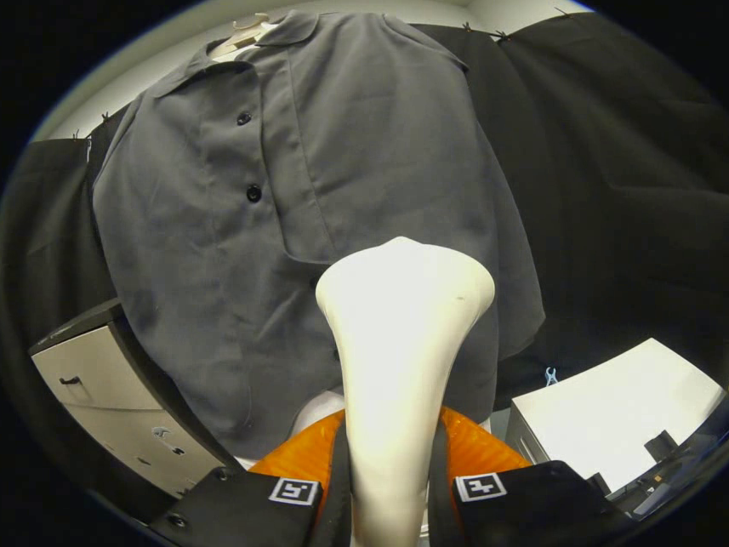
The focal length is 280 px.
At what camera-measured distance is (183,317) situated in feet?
0.772

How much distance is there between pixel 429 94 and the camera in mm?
199

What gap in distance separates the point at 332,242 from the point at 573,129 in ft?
3.402

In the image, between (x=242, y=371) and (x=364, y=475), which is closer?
(x=364, y=475)

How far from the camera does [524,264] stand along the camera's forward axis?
0.251 m

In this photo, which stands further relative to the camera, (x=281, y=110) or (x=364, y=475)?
(x=281, y=110)

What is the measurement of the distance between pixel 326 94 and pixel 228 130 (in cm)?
10.1

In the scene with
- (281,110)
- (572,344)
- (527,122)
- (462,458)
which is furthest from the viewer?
(572,344)

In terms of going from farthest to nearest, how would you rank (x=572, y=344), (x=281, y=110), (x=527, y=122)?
(x=572, y=344) → (x=527, y=122) → (x=281, y=110)

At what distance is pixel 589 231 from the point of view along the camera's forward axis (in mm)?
754

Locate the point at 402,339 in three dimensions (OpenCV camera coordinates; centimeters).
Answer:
(1.6, 3.2, 11.3)

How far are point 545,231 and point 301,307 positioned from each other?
97.4 centimetres

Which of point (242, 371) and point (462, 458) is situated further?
point (242, 371)

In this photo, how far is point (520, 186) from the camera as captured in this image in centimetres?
85.7

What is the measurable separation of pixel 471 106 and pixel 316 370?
1.021ft

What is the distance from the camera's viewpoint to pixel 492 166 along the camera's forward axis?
0.711 feet

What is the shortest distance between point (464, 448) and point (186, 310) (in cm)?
26.8

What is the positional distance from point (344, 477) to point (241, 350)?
8.17 inches

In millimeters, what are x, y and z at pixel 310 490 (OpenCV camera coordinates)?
(-18, 71, 56)

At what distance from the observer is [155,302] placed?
0.757 ft

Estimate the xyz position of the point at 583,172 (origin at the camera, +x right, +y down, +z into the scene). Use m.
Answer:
(0.750, -0.438, 0.695)

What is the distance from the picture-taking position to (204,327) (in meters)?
0.240

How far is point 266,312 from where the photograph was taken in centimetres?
24.2
